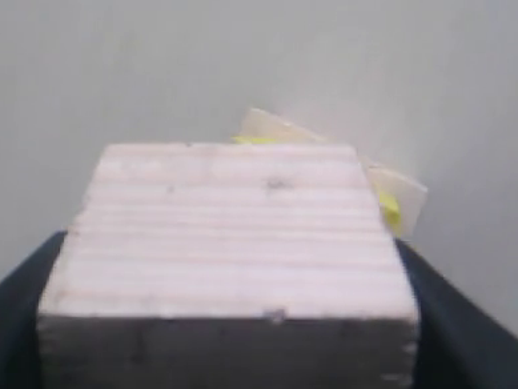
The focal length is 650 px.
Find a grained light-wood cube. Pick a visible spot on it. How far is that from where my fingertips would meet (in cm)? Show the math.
Where the fingertips would meet: pixel (236, 283), depth ~ 12.0 cm
Grained light-wood cube: pixel (228, 308), depth ~ 8.1 cm
Ahead = object depth - fingertip depth = 8.1 - 12.0 = -3.9 cm
Right of the fingertips ~ -0.2 cm
Down from the fingertips ~ -0.7 cm
Straight-line distance = sqrt(ahead**2 + right**2 + down**2) = sqrt((-3.9)**2 + (-0.2)**2 + (-0.7)**2) = 4.0 cm
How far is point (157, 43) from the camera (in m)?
0.37
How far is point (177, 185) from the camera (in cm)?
10.9
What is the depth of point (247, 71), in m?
0.36
